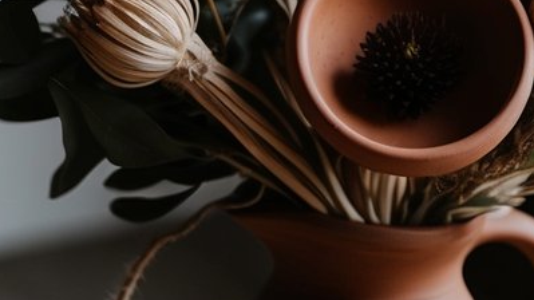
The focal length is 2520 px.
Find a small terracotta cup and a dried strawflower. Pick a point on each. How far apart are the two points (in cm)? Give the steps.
Small terracotta cup: pixel (371, 6), depth ≈ 104.4 cm
Dried strawflower: pixel (171, 51), depth ≈ 103.5 cm
Offset across the image ≈ 8.4 cm
Depth offset = 104.4 - 103.5 = 0.9 cm
Distance = sqrt(offset across the image^2 + depth offset^2) = sqrt(8.4^2 + 0.9^2) = 8.4 cm
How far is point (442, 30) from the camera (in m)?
1.041
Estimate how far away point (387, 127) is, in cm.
102.5
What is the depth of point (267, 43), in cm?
115.1
